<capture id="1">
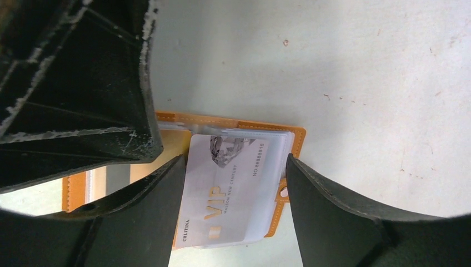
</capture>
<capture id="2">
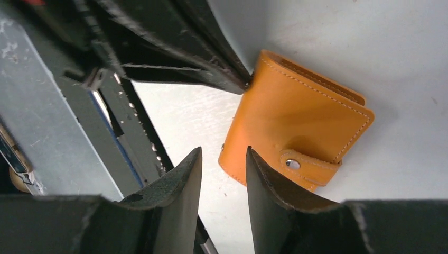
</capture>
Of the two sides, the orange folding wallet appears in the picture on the right.
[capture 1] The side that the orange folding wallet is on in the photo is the left.
